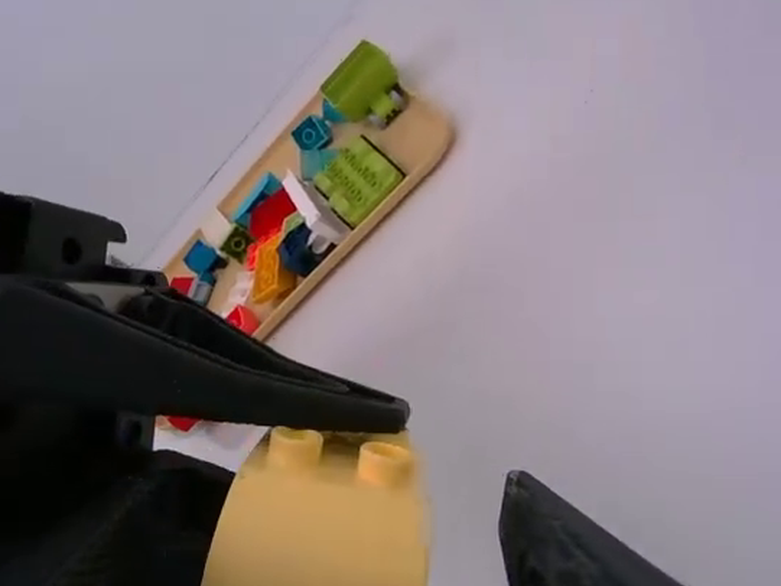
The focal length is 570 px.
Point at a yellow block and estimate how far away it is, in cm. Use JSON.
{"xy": [316, 567], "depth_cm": 7.9}
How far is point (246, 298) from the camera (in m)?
0.529
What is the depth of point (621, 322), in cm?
26.9
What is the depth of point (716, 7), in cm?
32.2
